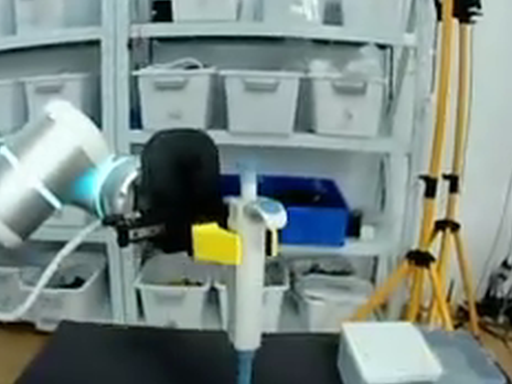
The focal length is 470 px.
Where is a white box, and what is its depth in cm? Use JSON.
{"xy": [259, 96], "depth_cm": 159.2}
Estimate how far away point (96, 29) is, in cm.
163.8
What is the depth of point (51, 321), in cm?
191.8
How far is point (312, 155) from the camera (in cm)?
224.0
